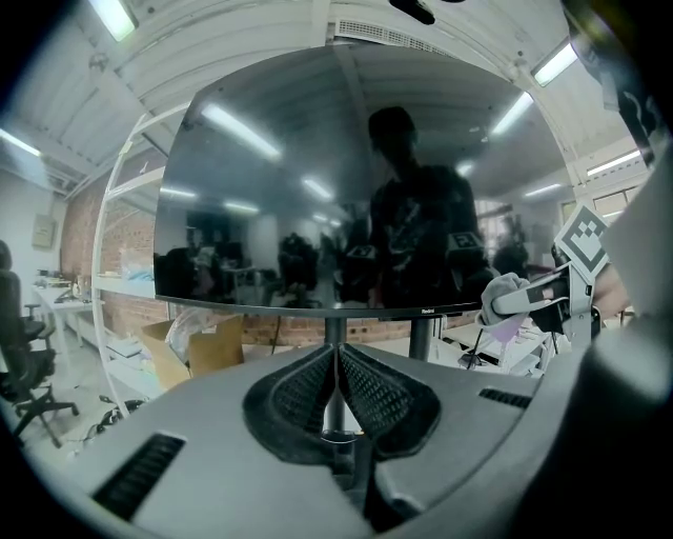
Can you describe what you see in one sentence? A large, dark screen on a stand reflects a person in a cap and ceiling lights, in a workspace with brick walls, white shelving, an open cardboard box and an office chair.
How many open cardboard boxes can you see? There is one open cardboard box.
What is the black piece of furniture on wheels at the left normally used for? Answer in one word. Sitting
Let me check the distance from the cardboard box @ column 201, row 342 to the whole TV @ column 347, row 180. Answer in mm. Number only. 703
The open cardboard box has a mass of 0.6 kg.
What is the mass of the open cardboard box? 0.6 kg
